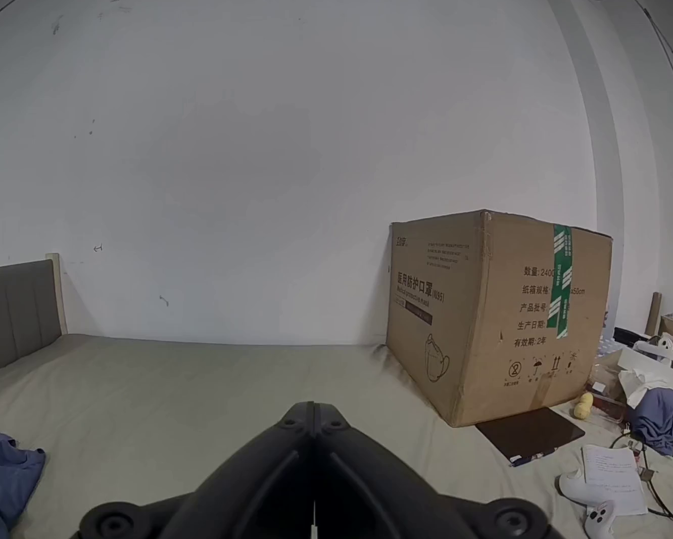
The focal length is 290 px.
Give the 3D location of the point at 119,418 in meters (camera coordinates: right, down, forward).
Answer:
(-0.493, 0.340, 0.473)

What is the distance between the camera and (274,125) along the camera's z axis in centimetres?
103.1

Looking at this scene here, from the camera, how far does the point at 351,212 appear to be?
1.113 m

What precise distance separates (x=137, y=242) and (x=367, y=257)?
947mm

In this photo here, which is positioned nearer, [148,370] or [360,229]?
[148,370]

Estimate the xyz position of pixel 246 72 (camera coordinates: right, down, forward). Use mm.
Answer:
(-353, -830, 986)

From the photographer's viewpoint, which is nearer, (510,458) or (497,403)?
(510,458)

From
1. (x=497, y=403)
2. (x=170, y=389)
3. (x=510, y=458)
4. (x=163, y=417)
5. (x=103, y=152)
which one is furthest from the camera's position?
(x=103, y=152)

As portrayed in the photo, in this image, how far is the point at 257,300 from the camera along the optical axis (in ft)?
3.572

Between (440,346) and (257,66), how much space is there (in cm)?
123.7

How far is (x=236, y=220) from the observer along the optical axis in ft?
3.439

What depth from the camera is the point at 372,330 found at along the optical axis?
1.172 metres

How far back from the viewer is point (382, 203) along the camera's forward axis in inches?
44.33

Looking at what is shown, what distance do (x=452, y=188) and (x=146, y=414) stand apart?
52.53 inches

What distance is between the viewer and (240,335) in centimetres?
108.8

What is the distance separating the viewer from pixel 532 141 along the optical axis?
118.6 centimetres

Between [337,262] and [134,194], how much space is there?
892 mm

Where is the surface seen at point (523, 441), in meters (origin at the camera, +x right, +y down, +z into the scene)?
(0.435, 0.375, 0.487)

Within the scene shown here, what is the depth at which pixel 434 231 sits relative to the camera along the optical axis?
768mm

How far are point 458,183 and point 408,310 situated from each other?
62.3cm

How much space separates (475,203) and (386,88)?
0.628 metres

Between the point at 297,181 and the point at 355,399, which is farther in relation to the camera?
the point at 297,181

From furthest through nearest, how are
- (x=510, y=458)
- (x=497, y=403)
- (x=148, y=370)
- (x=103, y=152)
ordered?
(x=103, y=152) > (x=148, y=370) > (x=497, y=403) > (x=510, y=458)
